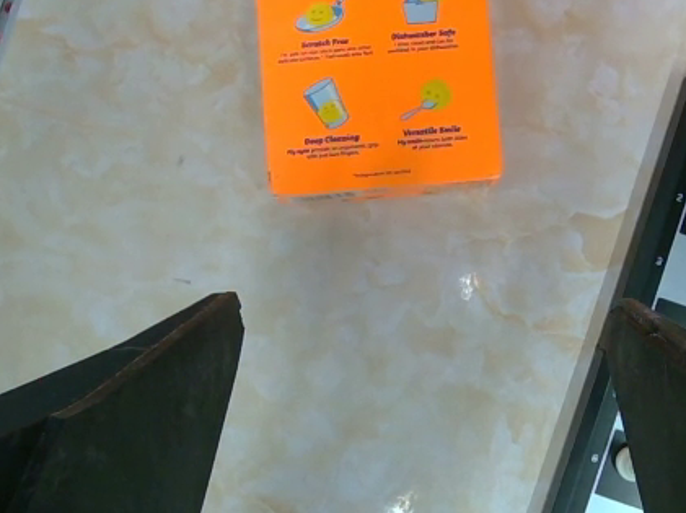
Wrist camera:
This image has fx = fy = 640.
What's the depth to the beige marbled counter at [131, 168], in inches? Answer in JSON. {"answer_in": 13}
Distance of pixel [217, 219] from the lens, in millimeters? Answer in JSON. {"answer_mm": 329}
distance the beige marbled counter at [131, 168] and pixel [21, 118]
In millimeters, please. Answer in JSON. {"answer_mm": 64}
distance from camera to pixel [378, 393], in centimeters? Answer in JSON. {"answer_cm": 32}
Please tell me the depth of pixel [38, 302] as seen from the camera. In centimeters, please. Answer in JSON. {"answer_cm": 34}
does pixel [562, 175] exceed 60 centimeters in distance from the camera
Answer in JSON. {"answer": false}
